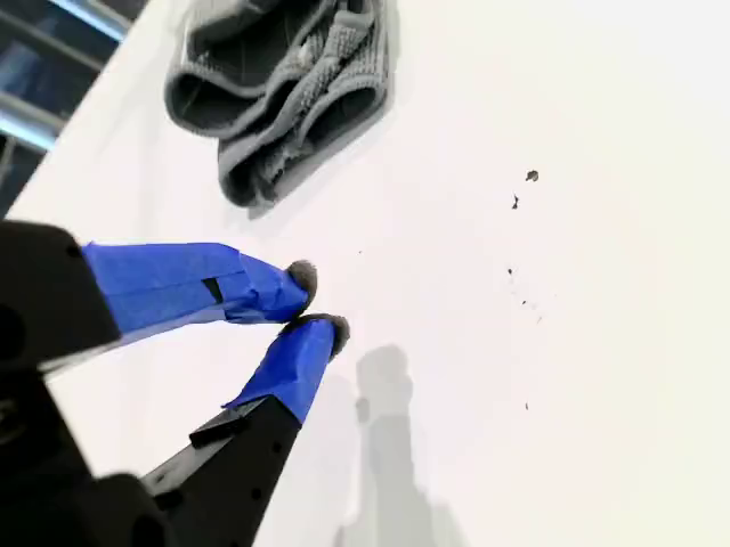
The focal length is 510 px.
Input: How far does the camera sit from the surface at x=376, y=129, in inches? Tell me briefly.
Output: Maybe 8.0 inches.
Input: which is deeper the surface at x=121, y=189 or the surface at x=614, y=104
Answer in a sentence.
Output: My answer is the surface at x=121, y=189.
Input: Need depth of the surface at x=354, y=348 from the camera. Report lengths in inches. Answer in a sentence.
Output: The camera is 6.7 inches from the surface at x=354, y=348.
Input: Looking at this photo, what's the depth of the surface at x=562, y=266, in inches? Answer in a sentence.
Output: The camera is 5.1 inches from the surface at x=562, y=266.
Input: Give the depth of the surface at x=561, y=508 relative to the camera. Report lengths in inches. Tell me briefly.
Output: 4.4 inches or so.
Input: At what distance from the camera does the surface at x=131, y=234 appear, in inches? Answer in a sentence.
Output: Its depth is about 15.0 inches.
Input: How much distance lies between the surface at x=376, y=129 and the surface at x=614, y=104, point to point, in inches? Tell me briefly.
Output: 3.6 inches
